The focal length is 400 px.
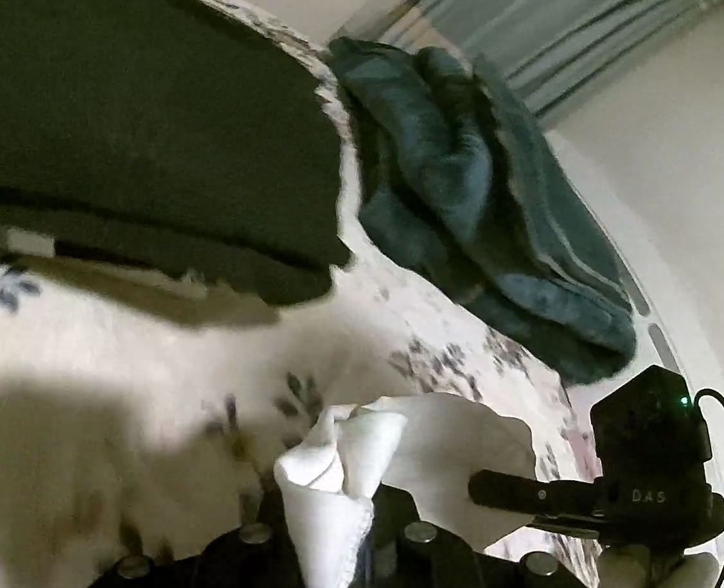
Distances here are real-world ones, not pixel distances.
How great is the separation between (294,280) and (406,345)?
27.1 cm

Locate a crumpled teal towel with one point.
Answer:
(477, 200)

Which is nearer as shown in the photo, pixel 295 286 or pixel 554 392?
pixel 295 286

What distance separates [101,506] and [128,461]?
0.105ft

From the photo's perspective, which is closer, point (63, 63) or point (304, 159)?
point (63, 63)

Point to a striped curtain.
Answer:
[586,1]

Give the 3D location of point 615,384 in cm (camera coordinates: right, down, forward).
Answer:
(69.5, 21.6, 89.0)

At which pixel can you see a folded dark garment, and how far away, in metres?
(98, 136), 0.139 metres

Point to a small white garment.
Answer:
(381, 470)

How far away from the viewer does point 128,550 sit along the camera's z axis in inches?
5.70

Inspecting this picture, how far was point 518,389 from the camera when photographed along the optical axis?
2.148ft

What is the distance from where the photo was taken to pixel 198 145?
17.7cm

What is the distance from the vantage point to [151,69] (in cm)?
17.5

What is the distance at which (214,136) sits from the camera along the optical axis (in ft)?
0.615

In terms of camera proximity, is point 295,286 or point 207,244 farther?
point 295,286

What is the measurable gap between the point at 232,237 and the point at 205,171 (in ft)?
0.121

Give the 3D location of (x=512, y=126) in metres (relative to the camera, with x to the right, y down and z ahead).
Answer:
(0.208, -0.234, 0.479)

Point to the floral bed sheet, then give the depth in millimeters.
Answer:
(72,380), 174 millimeters

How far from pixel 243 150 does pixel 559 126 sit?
5.370 feet

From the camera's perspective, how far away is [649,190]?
1.057 m

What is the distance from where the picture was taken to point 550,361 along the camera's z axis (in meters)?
0.818

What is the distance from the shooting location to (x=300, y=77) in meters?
0.271
